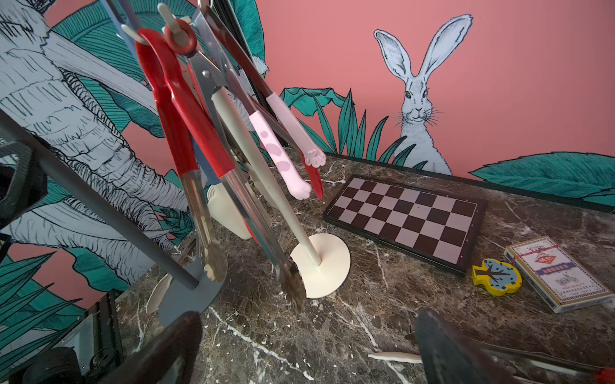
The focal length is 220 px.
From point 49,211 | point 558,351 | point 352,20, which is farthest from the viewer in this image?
point 49,211

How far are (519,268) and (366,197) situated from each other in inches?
10.50

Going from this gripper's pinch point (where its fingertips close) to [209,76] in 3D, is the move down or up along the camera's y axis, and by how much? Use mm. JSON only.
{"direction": "up", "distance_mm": 150}

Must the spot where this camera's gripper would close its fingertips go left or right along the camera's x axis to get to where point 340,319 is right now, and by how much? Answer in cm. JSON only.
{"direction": "right", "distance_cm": 6.2}

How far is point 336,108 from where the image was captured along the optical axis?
0.63 meters

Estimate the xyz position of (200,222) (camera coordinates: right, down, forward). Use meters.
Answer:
(-0.133, 0.031, 0.276)

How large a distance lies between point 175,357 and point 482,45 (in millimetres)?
519

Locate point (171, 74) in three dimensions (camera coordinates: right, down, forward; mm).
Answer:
(-111, -96, 179)

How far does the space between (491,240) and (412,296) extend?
16.8cm

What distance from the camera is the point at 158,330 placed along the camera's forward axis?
18.98 inches

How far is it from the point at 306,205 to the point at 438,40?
0.42 meters

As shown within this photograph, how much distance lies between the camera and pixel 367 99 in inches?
21.43

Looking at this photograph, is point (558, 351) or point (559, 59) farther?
point (559, 59)

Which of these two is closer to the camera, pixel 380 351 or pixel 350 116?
pixel 380 351

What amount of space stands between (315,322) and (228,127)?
0.33 m

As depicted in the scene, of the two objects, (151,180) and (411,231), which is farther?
(151,180)

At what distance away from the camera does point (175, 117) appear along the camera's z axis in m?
0.20

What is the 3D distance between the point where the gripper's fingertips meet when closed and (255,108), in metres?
0.17

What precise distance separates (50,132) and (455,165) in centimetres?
91.5

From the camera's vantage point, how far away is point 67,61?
1.529ft

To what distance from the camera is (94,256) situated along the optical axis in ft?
1.93

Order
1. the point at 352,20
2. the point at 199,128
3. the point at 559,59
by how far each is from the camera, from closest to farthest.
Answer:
the point at 199,128 → the point at 559,59 → the point at 352,20

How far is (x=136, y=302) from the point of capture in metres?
0.57

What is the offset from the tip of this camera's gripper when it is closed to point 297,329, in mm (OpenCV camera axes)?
(-13, 167, 286)

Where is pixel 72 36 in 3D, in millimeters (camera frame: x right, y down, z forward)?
(-497, -323, 461)

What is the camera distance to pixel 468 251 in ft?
1.14

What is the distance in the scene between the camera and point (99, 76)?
19.83 inches
